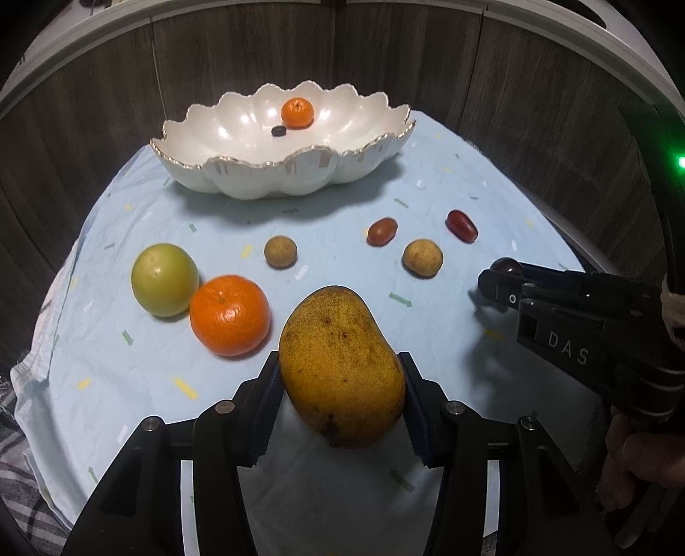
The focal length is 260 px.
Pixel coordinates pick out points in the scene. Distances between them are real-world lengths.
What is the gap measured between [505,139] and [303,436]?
53.7cm

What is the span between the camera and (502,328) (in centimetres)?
15.6

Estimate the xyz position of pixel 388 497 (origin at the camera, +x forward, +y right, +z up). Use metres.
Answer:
(0.098, 0.024, -0.101)

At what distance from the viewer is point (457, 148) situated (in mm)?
324

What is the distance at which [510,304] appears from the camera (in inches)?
4.94

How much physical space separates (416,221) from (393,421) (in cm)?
17.6

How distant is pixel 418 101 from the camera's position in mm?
436

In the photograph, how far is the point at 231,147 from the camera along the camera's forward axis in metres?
0.286

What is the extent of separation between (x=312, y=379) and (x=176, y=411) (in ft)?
0.306

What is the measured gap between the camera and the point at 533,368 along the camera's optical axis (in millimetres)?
137

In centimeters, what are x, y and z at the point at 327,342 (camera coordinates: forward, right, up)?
(9.8, -0.5, -2.0)

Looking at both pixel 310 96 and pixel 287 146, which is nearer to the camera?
pixel 287 146

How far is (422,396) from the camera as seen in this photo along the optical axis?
0.082 meters

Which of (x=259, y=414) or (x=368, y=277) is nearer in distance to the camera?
(x=259, y=414)

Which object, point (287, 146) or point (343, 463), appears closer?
point (343, 463)

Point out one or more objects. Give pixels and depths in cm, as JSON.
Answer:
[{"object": "cherry", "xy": [505, 267], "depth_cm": 14.7}, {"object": "small dark berry", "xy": [278, 131], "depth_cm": 29.8}, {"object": "light blue cloth", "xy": [450, 342], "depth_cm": 15.0}, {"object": "white scalloped bowl", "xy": [240, 175], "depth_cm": 16.2}, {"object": "green round fruit", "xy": [165, 280], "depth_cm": 13.0}, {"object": "yellow-brown mango", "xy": [341, 368], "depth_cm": 9.0}]

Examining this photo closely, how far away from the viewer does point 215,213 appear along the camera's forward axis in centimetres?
21.6

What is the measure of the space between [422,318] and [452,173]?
0.710 feet
